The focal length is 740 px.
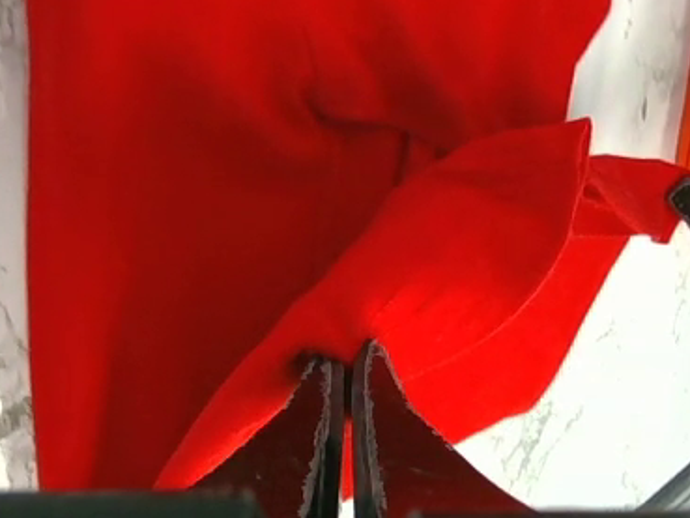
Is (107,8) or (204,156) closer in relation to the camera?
(107,8)

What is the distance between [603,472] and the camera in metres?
0.544

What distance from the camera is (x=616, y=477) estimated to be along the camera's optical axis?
1.861 feet

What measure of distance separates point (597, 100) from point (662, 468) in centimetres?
41.6

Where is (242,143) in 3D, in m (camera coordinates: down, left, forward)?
(-0.035, 0.031, 0.222)

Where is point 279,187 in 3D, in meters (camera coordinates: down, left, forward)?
(-0.023, 0.021, 0.236)

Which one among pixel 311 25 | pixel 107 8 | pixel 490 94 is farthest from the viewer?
pixel 490 94

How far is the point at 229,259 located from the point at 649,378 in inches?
16.58

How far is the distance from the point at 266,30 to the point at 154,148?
49mm

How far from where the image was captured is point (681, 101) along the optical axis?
1.416ft

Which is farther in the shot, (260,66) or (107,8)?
(260,66)

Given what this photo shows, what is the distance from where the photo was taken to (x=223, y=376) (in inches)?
9.37

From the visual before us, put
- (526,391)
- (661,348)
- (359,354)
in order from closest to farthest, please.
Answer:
(359,354) < (526,391) < (661,348)

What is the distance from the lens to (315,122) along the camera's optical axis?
23.7 centimetres

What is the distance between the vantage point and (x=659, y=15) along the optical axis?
15.04 inches

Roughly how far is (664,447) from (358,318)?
57.1cm

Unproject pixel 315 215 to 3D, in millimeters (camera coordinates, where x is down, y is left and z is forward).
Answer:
(-14, 10, 248)

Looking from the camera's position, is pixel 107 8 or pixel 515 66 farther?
pixel 515 66

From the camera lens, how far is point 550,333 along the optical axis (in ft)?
1.170

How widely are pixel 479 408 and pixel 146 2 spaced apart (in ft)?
0.804

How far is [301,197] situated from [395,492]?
175mm

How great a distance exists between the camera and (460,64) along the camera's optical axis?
10.61 inches

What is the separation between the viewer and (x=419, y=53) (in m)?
0.253
